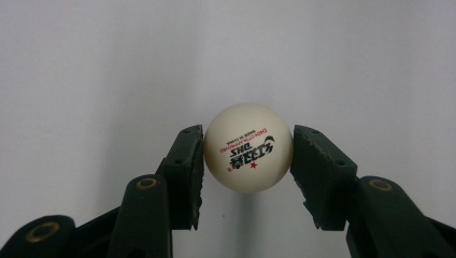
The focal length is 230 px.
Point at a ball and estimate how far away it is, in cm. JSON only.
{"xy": [247, 147], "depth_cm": 7.7}
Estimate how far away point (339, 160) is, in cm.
6.8
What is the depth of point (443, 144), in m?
0.143
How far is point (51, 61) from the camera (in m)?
0.175
